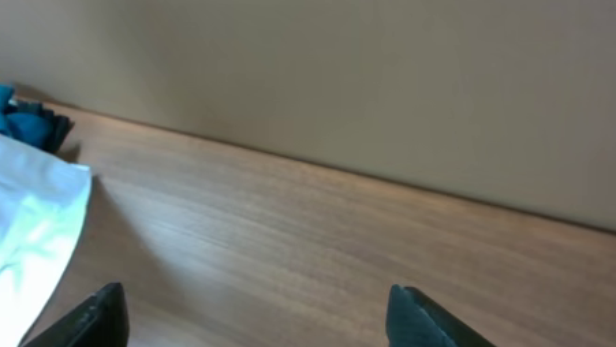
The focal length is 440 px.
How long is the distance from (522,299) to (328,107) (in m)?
0.261

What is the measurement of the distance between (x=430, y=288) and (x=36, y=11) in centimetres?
54.6

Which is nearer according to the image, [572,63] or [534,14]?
[534,14]

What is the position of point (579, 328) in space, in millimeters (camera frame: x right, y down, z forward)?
(242, 138, 428)

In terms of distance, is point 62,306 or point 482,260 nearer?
point 482,260

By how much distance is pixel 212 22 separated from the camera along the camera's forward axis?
0.394 metres

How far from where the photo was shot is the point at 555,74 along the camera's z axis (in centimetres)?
31.5

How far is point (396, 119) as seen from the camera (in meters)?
0.427

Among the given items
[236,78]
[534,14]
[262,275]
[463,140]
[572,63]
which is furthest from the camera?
[262,275]

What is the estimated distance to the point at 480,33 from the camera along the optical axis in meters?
0.304

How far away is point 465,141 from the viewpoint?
1.376 ft

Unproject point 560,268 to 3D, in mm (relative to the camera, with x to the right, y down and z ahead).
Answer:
(243, 91, 457)

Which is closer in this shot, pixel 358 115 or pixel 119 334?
pixel 119 334

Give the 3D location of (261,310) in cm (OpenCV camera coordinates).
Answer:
(-5.1, 14.8, 48.8)

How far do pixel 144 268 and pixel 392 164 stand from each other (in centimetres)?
32.6

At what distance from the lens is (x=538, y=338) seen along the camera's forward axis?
429 millimetres

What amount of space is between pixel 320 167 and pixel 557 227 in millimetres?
264

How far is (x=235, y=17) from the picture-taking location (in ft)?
1.237

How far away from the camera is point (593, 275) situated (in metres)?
0.449

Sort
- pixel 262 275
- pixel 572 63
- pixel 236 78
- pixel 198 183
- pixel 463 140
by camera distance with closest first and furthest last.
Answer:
pixel 572 63
pixel 463 140
pixel 236 78
pixel 262 275
pixel 198 183

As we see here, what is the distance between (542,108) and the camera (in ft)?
1.140

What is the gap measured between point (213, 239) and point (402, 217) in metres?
0.226

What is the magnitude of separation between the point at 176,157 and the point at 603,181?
495 mm
